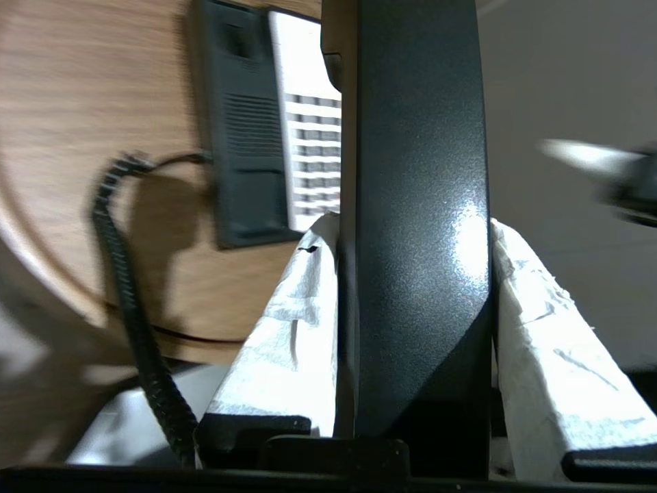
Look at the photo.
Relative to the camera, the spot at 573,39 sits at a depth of 76.4 cm.
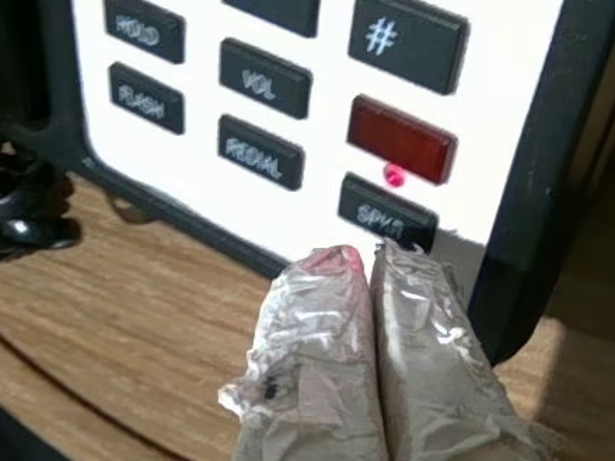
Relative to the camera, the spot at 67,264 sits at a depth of 22.5 cm.
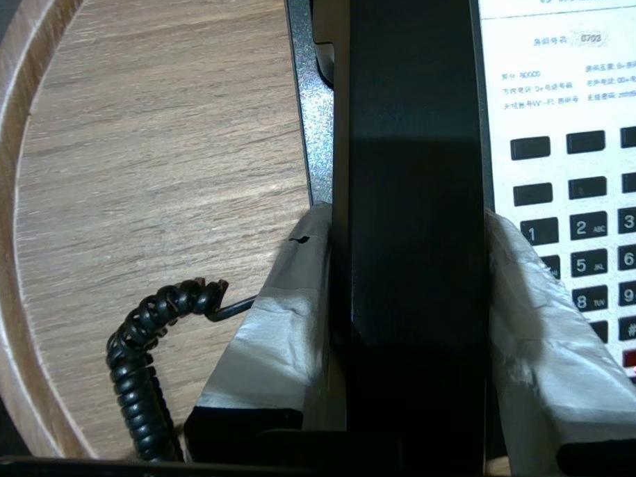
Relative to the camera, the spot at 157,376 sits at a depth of 22.7 cm.
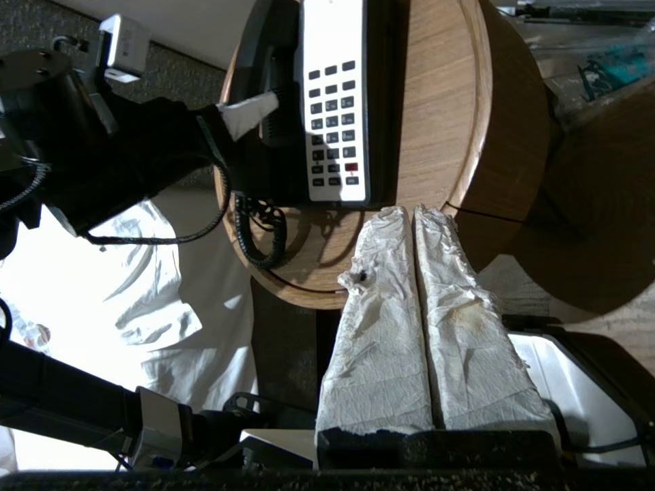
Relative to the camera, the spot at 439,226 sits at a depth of 11.0 cm.
